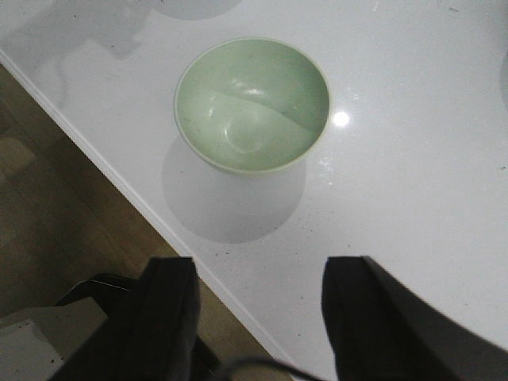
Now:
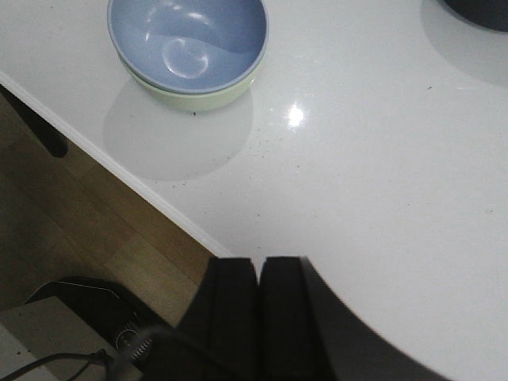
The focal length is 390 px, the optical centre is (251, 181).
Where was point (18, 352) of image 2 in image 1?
[52, 360]
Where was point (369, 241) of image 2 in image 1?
hidden
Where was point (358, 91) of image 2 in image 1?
[420, 165]
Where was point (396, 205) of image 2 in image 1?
[452, 301]
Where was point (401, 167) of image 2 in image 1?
[461, 257]
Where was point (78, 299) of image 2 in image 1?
[111, 300]
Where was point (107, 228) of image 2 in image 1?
[144, 230]
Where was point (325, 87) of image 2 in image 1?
[385, 158]
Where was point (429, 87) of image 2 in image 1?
[501, 167]
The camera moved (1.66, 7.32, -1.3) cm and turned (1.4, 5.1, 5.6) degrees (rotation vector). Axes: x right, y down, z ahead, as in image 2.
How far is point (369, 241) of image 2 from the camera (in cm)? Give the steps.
In image 1: hidden, so can't triangulate
Depth by eye ≈ 34.5 cm
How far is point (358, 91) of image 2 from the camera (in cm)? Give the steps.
In image 1: (420, 165)
Lens distortion: small
Corrected for the turn = (420, 165) rotated by (-1.4, -5.1, -5.6) degrees = (378, 161)
Parallax in y = 161 - 91 = 70 px
Pixels from centre = 161 - 181 = -20 px
Depth = (focal length × move down - pixels from centre × move ahead) / parallax = (390 × 7.32 - (-20) × (-1.3)) / 70 = (2854.8 - 26) / 70 = 2828.8 / 70 = 40.4 cm
